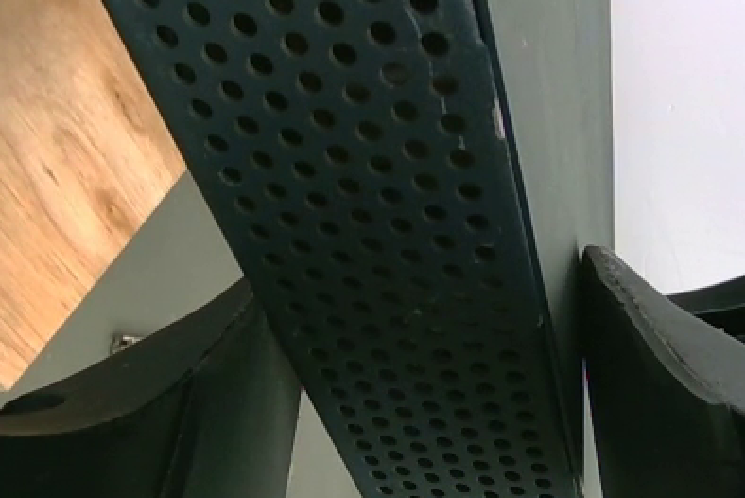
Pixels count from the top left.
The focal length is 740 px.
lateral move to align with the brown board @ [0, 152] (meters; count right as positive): -0.222
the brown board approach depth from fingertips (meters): 0.159
